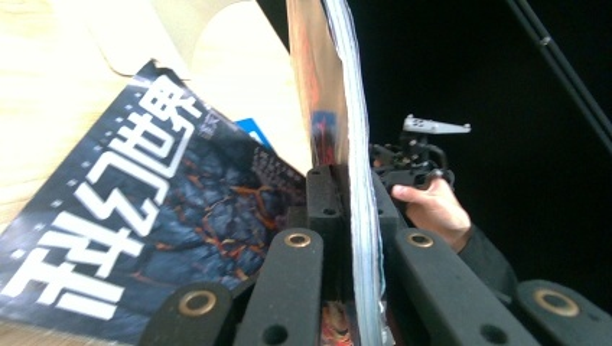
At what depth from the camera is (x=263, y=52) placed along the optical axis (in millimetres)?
523

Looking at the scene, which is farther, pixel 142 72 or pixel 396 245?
pixel 142 72

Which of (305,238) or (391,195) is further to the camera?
(391,195)

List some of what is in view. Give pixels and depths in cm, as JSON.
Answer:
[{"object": "dark-covered magazine", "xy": [145, 216], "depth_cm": 17.6}]

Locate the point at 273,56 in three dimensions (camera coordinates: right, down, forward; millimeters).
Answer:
(-58, -202, 543)

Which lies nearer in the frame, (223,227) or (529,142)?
(223,227)

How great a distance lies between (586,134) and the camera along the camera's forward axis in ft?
3.04

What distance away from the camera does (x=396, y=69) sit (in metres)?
1.17

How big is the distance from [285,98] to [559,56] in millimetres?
910

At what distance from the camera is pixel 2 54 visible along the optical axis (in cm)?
21.4

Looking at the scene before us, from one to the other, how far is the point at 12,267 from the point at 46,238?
1.6 cm

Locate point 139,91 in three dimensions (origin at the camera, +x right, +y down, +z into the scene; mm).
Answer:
(-117, -57, 218)

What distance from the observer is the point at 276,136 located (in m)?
0.43

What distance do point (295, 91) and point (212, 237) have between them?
0.39m

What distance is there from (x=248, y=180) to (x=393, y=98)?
1.06 m

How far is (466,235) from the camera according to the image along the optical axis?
0.42m

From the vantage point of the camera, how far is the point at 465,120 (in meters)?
1.09

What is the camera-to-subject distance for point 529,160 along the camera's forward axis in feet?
3.33
